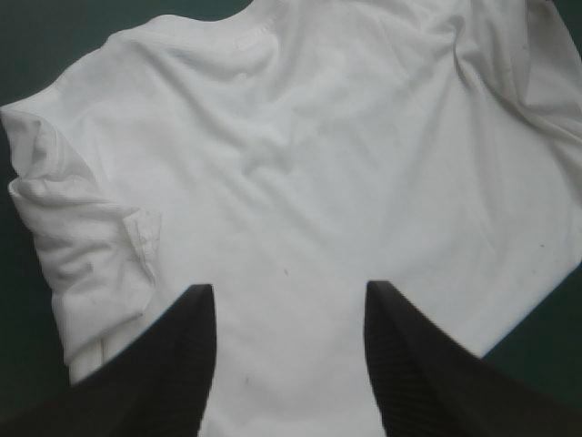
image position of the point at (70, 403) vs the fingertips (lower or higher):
Lower.
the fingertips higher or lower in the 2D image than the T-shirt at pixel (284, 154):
Lower.
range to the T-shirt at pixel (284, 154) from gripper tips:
23cm.
